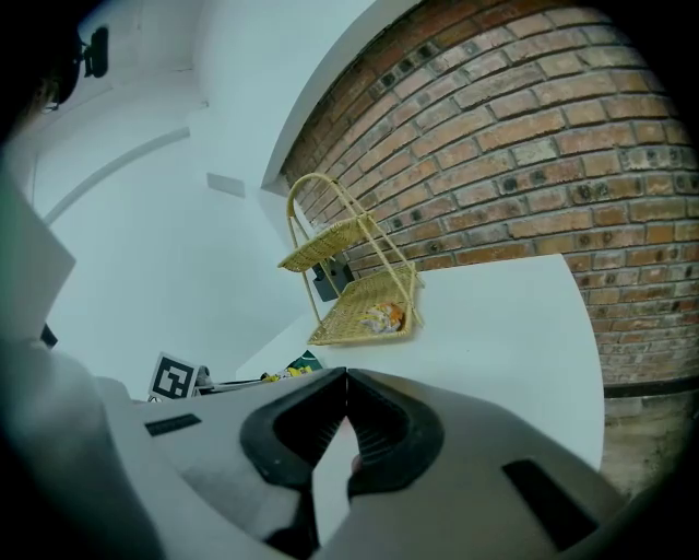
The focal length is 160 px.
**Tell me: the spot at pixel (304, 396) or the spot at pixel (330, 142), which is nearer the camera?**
the spot at pixel (304, 396)

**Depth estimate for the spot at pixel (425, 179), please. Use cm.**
41.4 cm

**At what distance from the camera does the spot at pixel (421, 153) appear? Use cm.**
37.6 cm

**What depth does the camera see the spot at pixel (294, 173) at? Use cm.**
74.1 cm

